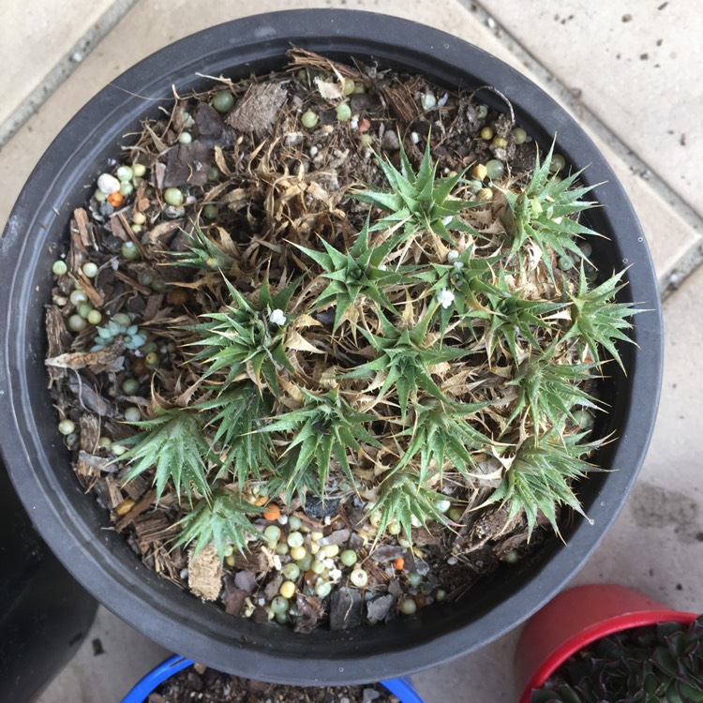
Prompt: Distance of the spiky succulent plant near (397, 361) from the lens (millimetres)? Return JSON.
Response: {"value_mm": 220}

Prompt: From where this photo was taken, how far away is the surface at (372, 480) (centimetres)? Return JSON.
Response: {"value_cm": 24.7}

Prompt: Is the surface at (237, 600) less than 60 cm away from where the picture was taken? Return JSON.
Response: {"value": true}

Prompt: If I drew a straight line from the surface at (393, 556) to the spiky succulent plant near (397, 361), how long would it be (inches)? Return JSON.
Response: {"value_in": 3.3}

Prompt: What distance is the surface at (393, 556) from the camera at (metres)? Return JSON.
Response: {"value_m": 0.285}

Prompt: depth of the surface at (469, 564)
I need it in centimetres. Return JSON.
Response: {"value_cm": 28.4}

